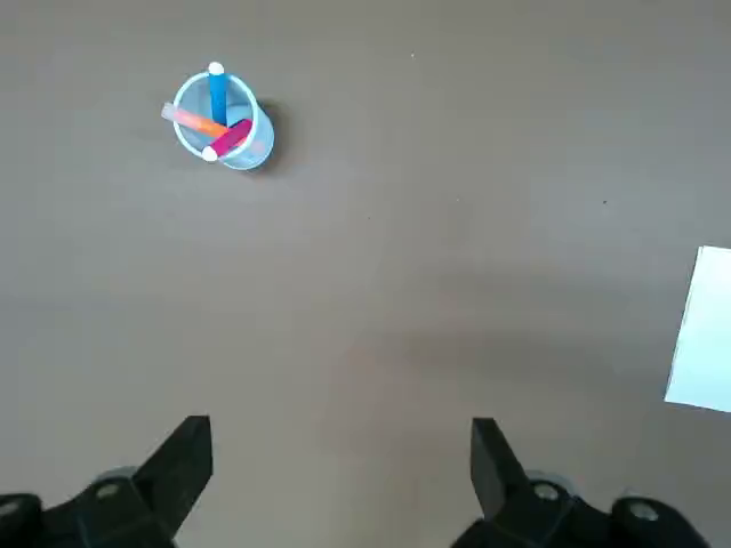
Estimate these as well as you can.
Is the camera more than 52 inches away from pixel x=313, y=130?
no

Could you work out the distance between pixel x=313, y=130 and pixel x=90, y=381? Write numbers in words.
eighteen inches

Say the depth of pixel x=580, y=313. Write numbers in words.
twenty-three inches

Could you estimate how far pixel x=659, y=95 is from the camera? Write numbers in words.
twenty-one inches

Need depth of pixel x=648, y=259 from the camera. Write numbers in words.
twenty-two inches

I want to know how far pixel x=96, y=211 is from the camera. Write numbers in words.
twenty-two inches

